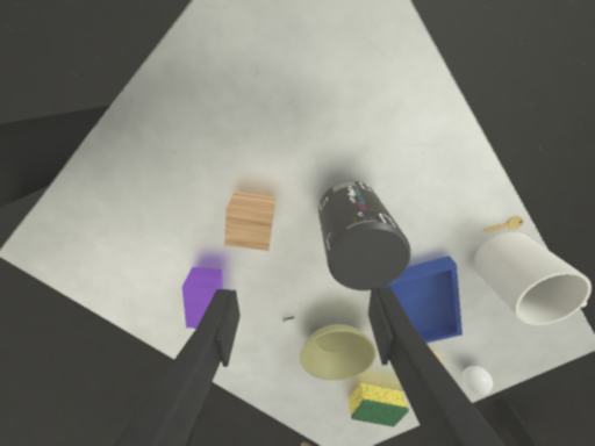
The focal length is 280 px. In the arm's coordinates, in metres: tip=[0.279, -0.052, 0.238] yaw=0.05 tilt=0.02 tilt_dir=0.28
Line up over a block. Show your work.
Block: pixel (249, 221)
Going straight down, the gripper lands at: (296, 163)
Gap right in the picture ~ -0.052 m
Gap up in the picture ~ -0.047 m
Picture right, in the arm's axes = (cos(yaw), sin(yaw)) = (cos(0.05), sin(0.05)) = (0.999, 0.050)
Picture up, in the arm's axes = (-sin(yaw), cos(yaw)) = (-0.050, 0.999)
Move = gap right * picture right + gap up * picture up = -0.052 * (0.999, 0.050) + (-0.047) * (-0.050, 0.999) = (-0.050, -0.050) m
Goal = tip + move = (0.279, -0.052) + (-0.050, -0.050) = (0.229, -0.102) m
Length of the move = sqrt((-0.050)**2 + (-0.050)**2) = 0.071 m
Lined up before moving (within 0.02 m)? 0.071 >= 0.02, so no
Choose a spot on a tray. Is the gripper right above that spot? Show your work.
Tray: pixel (431, 299)
Going straight down, the gripper lands at: (296, 163)
Gap right in the picture ~ 0.193 m
Gap up in the picture ~ -0.205 m
Picture right, in the arm's axes = (cos(yaw), sin(yaw)) = (cos(0.05), sin(0.05)) = (0.999, 0.050)
Picture up, in the arm's axes = (-sin(yaw), cos(yaw)) = (-0.050, 0.999)
Move = gap right * picture right + gap up * picture up = 0.193 * (0.999, 0.050) + (-0.205) * (-0.050, 0.999) = (0.203, -0.195) m
Goal = tip + move = (0.279, -0.052) + (0.203, -0.195) = (0.482, -0.247) m
Length of the move = sqrt(0.203**2 + (-0.195)**2) = 0.281 m
Lined up (within 0.02 m)? 0.281 >= 0.02, so no
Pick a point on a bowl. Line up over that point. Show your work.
Bowl: pixel (337, 353)
Going straight down, the gripper lands at: (296, 163)
Gap right in the picture ~ 0.060 m
Gap up in the picture ~ -0.316 m
Picture right, in the arm's axes = (cos(yaw), sin(yaw)) = (cos(0.05), sin(0.05)) = (0.999, 0.050)
Picture up, in the arm's axes = (-sin(yaw), cos(yaw)) = (-0.050, 0.999)
Move = gap right * picture right + gap up * picture up = 0.060 * (0.999, 0.050) + (-0.316) * (-0.050, 0.999) = (0.076, -0.313) m
Goal = tip + move = (0.279, -0.052) + (0.076, -0.313) = (0.355, -0.365) m
Length of the move = sqrt(0.076**2 + (-0.313)**2) = 0.322 m
Lined up before moving (within 0.02 m)? 0.322 >= 0.02, so no
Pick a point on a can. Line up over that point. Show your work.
Can: pixel (360, 237)
Going straight down, the gripper lands at: (296, 163)
Gap right in the picture ~ 0.051 m
Gap up in the picture ~ -0.032 m
Picture right, in the arm's axes = (cos(yaw), sin(yaw)) = (cos(0.05), sin(0.05)) = (0.999, 0.050)
Picture up, in the arm's axes = (-sin(yaw), cos(yaw)) = (-0.050, 0.999)
Move = gap right * picture right + gap up * picture up = 0.051 * (0.999, 0.050) + (-0.032) * (-0.050, 0.999) = (0.053, -0.029) m
Goal = tip + move = (0.279, -0.052) + (0.053, -0.029) = (0.332, -0.081) m
Length of the move = sqrt(0.053**2 + (-0.029)**2) = 0.060 m
Lined up before moving (within 0.02 m)? 0.060 >= 0.02, so no
